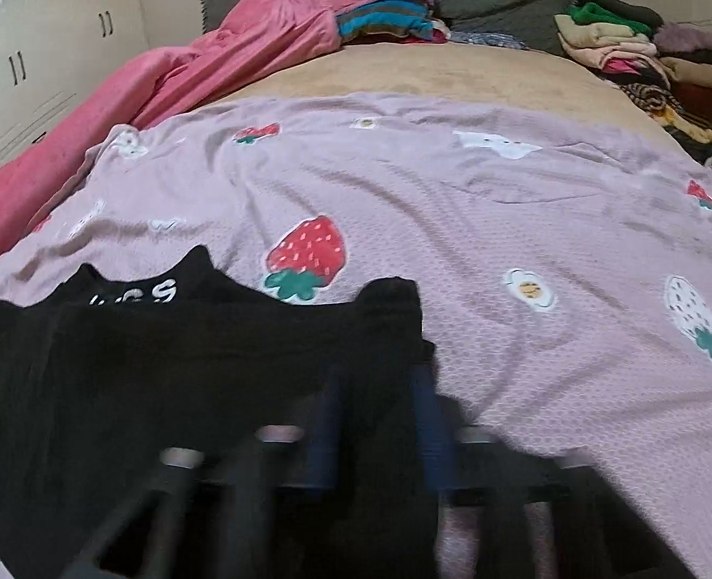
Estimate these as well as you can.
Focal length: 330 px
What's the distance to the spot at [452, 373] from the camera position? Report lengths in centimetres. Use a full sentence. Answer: The spot at [452, 373] lies at roughly 14.0 cm from the camera.
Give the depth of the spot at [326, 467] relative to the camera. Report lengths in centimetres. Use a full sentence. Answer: The spot at [326, 467] appears at a camera distance of 6.5 cm.
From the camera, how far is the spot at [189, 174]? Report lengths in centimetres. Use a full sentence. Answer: The distance between the lens and the spot at [189, 174] is 31.4 cm.
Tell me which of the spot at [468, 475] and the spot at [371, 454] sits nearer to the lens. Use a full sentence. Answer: Comparing how far the spot at [468, 475] and the spot at [371, 454] are from the camera, the nearer is the spot at [468, 475].
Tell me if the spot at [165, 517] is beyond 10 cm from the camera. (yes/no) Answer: No.
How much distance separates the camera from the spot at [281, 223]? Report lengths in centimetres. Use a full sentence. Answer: The camera sees the spot at [281, 223] at a depth of 23.2 cm.
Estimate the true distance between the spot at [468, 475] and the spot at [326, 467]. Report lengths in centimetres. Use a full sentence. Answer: The actual distance between the spot at [468, 475] and the spot at [326, 467] is close to 3.1 cm.
